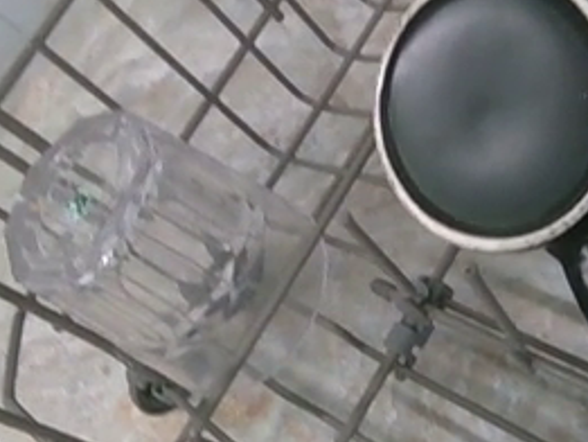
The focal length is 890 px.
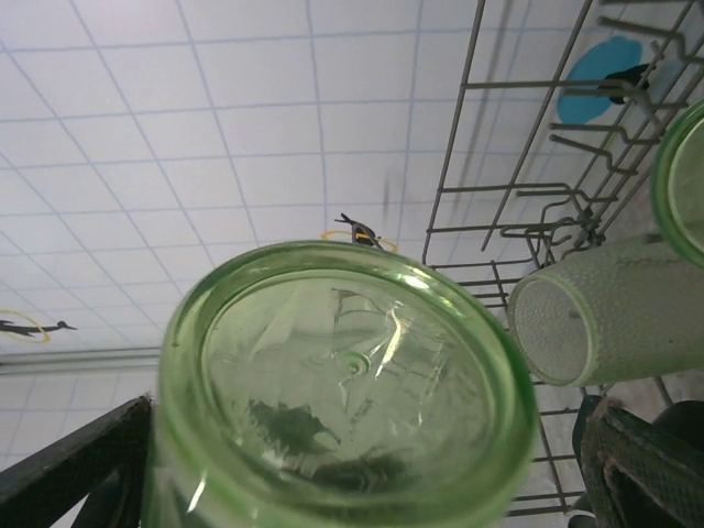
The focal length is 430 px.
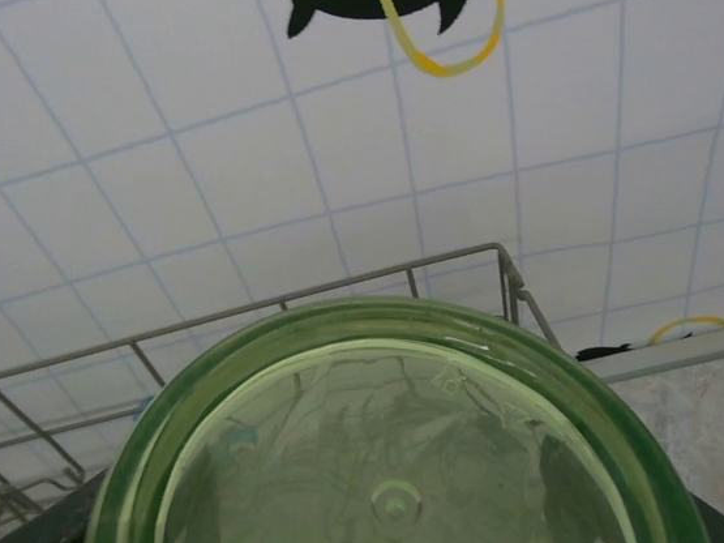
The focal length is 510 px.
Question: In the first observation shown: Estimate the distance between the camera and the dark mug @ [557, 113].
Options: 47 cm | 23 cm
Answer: 23 cm

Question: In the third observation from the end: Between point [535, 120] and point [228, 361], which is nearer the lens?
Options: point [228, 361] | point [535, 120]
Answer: point [535, 120]

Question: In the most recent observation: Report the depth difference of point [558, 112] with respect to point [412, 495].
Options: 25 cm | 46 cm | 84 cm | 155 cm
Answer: 25 cm

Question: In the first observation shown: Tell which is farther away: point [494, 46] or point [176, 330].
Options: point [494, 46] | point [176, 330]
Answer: point [176, 330]

